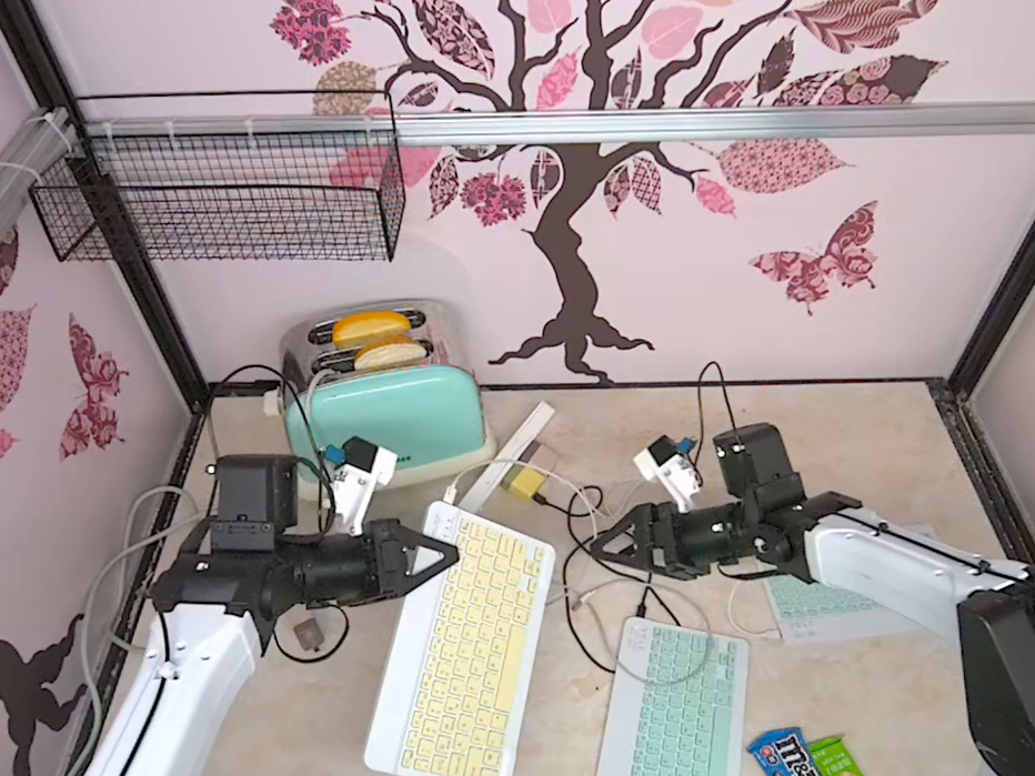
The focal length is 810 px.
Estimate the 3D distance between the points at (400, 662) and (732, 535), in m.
0.34
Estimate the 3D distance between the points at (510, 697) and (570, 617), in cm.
22.8
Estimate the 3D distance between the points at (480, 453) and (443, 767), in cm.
49.1
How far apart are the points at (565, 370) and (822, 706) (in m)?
0.61
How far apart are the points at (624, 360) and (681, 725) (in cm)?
56.7
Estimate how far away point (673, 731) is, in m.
0.89
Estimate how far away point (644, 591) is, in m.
1.00
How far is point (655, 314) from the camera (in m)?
1.20
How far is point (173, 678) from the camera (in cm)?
49.9
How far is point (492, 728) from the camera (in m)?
0.75
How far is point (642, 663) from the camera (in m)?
0.94
